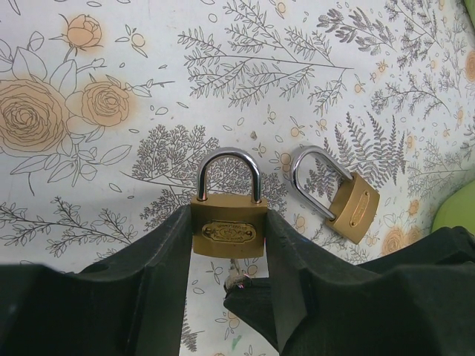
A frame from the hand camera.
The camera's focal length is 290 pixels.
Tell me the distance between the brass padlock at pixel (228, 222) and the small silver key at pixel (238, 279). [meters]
0.050
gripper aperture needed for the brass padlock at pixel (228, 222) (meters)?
0.036
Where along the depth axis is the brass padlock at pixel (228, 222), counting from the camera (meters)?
0.139
